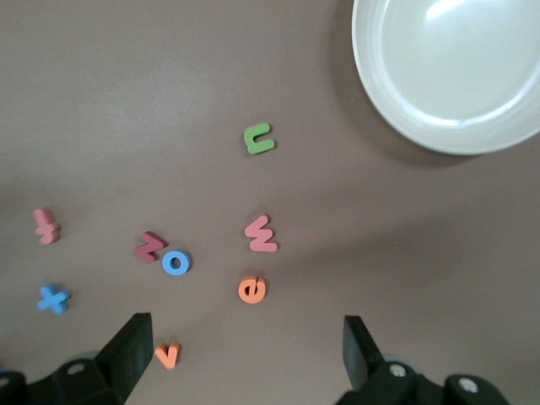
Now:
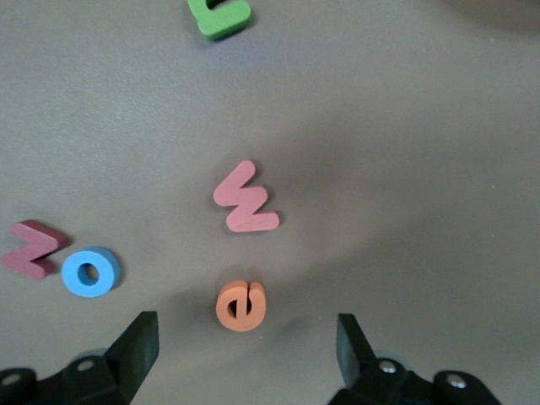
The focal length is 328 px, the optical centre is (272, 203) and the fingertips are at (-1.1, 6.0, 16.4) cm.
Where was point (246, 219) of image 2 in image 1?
[260, 245]
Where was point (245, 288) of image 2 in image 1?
[255, 280]
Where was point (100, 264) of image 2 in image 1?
[182, 259]
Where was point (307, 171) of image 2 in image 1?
[295, 223]
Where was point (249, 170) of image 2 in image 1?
[264, 219]
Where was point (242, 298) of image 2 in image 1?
[253, 285]
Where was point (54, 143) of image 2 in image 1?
[166, 193]
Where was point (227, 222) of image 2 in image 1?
[250, 245]
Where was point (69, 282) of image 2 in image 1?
[165, 266]
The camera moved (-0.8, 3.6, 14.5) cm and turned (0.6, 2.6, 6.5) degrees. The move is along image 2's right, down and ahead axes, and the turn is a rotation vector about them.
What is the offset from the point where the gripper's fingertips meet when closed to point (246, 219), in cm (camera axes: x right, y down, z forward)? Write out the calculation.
In image 1: (260, 245)
Lens distortion: small
Corrected for the turn = (260, 245) rotated by (-0.6, -2.6, -6.5) degrees = (250, 251)
Disparity in y = 251 - 219 = 32 px
Pixels from centre = 251 - 203 = 48 px
Depth = (focal length * move down - pixels from centre * move ahead) / disparity = (328 * 3.6 - 48 * 14.5) / 32 = (1180.8 - 696) / 32 = 484.8 / 32 = 15.2 cm
Right of the camera = (x - centre x) * depth / focal length = (246 - 272) * 15.2 / 328 = -1.2 cm
Down from the camera = (y - centre y) * depth / focal length = (219 - 203) * 15.2 / 328 = 0.7 cm
From the fingertips = (right, down, depth) - fingertips = (-1.2, 0.7, 15.2) - (-1.1, 6.0, 16.4) = (-0.1, -5.3, -1.2) cm
Between the fingers? no
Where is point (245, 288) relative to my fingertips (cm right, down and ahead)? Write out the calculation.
In image 1: (255, 280)
Lens distortion: small
Corrected for the turn = (255, 280) rotated by (-0.6, -2.6, -6.5) degrees = (249, 286)
Disparity in x = 249 - 245 = 4 px, too small to triangulate
Depth ≈ 16.5 cm
Right of the camera = (x - centre x) * depth / focal length = (245 - 272) * 16.5 / 328 = -1.4 cm
Down from the camera = (y - centre y) * depth / focal length = (288 - 203) * 16.5 / 328 = 4.3 cm
From the fingertips = (right, down, depth) - fingertips = (-1.4, 4.3, 16.5) - (-1.1, 6.0, 16.4) = (-0.3, -1.7, 0.1) cm
Between the fingers? maybe
